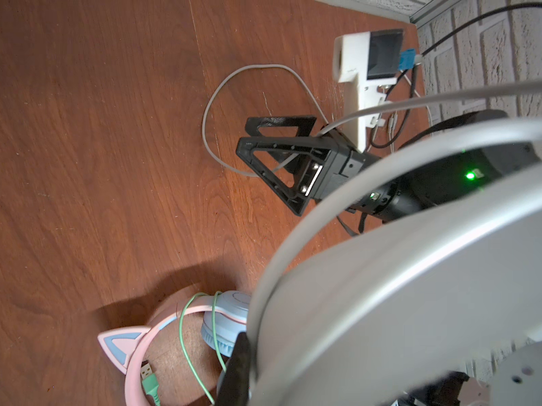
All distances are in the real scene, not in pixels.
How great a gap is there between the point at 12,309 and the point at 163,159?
0.690 ft

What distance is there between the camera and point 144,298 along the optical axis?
0.274 metres

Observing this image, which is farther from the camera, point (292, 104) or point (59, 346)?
point (292, 104)

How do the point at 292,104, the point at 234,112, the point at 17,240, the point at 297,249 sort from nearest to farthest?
the point at 297,249 → the point at 17,240 → the point at 234,112 → the point at 292,104

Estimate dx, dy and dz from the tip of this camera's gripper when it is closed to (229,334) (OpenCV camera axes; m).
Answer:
(-0.041, 0.087, 0.162)

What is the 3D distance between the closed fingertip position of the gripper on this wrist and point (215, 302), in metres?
0.198

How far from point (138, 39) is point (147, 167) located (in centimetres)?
15.1

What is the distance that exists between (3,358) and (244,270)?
26.7cm

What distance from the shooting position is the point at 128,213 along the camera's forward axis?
269 mm

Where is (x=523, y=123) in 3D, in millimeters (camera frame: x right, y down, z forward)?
(75, -22, 74)

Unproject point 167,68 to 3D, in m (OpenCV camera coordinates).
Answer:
(-0.138, -0.166, 0.299)

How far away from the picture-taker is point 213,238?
0.323 meters

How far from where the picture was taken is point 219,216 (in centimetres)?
32.9

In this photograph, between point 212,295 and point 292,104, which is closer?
point 212,295

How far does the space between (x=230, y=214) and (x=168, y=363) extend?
0.655 ft

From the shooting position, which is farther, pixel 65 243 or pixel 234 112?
pixel 234 112

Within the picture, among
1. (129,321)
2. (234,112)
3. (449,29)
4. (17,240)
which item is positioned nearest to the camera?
(17,240)

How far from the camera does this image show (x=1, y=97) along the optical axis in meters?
0.216

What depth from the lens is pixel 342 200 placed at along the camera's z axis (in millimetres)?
84

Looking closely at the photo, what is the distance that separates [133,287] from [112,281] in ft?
0.078

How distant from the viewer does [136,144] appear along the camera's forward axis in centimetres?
27.7

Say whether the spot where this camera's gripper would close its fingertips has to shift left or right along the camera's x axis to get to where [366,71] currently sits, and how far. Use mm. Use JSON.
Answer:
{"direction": "right", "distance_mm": 86}

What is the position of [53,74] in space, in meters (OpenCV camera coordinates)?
(-0.236, -0.131, 0.238)

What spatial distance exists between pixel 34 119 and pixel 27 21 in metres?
0.096

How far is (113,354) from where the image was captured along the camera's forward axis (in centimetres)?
23.5

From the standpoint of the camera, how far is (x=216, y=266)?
32.4 cm

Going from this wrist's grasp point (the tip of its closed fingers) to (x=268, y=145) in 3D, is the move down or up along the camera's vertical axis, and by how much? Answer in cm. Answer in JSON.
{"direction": "up", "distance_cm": 10.2}
